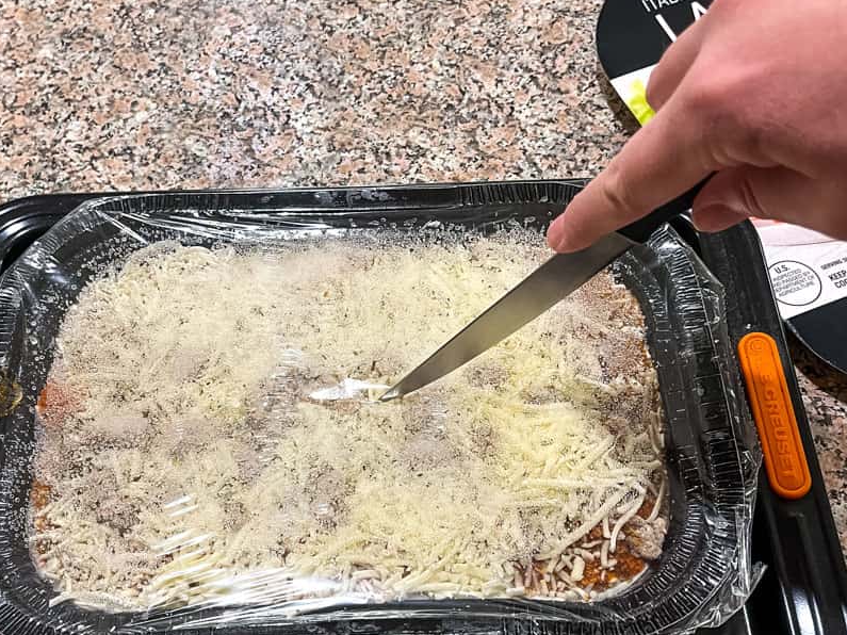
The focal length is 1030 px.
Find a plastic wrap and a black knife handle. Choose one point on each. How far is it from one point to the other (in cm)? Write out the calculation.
Plastic wrap: at (330, 615), depth ≈ 29.6 cm
Black knife handle: at (663, 214), depth ≈ 27.1 cm
Gap across the image ≈ 14.2 cm
Depth gap = 29.6 - 27.1 = 2.5 cm
Distance = √(gap across the image² + depth gap²) = √(14.2² + 2.5²) = 14.4 cm
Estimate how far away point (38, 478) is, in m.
0.322
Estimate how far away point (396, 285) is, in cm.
35.4
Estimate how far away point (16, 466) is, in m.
0.323
